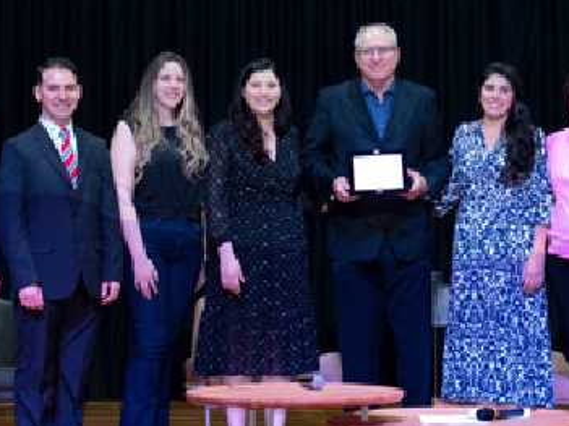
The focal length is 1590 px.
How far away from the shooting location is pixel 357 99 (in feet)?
20.3

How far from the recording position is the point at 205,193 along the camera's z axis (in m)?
6.04

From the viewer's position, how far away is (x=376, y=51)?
609 cm

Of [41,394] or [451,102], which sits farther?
[451,102]

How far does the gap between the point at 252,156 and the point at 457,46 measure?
417 centimetres

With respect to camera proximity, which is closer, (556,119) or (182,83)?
(182,83)

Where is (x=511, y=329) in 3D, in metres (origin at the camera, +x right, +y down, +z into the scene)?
(0.86, 0.45, 6.05)

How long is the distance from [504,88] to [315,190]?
2.72ft

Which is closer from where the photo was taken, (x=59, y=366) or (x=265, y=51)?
(x=59, y=366)

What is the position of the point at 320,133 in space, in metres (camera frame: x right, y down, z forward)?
(0.14, -0.31, 6.21)

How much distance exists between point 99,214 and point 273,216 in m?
0.67

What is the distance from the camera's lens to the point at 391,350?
644 cm

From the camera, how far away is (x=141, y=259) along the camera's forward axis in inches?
234

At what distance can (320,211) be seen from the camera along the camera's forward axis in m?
6.32

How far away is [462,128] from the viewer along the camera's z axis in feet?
20.5

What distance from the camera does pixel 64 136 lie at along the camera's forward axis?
5.84 meters

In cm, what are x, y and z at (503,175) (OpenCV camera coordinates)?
(84, -14, 604)

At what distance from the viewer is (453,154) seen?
6.26 metres

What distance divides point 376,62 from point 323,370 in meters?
1.71

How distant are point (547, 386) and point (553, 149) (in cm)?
91

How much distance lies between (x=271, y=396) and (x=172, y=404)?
454 centimetres
